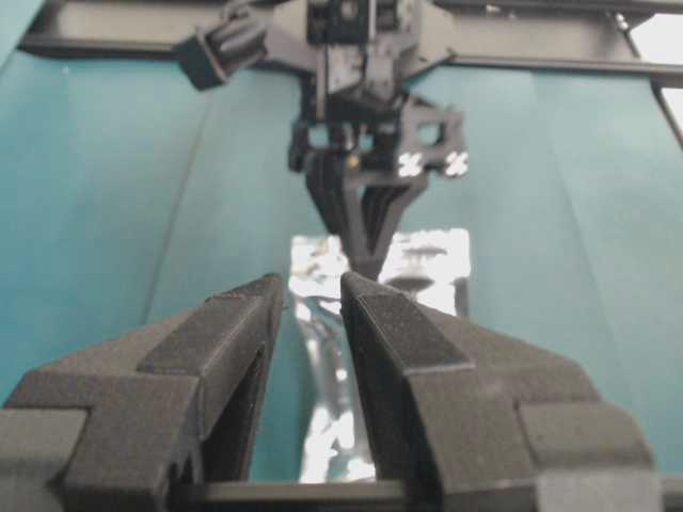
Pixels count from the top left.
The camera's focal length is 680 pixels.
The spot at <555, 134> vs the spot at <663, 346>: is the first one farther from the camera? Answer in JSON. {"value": true}
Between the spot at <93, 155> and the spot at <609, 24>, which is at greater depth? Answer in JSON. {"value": "spot at <609, 24>"}
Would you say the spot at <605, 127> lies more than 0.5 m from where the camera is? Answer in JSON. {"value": true}
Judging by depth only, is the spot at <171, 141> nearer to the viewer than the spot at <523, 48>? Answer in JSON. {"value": true}
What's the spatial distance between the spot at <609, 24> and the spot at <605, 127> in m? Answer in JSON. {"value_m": 0.22}
